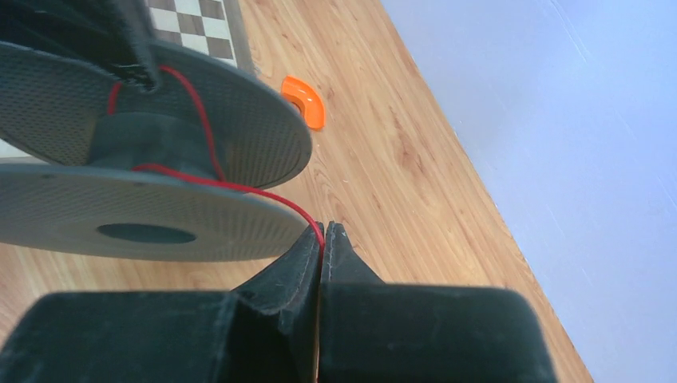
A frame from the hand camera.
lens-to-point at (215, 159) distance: 7.9 inches
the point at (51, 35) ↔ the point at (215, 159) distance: 3.6 inches
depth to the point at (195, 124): 7.3 inches
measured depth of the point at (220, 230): 7.4 inches
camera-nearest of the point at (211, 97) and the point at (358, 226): The point at (211, 97)
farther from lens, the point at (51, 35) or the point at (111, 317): The point at (51, 35)
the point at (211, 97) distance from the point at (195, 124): 0.9 inches
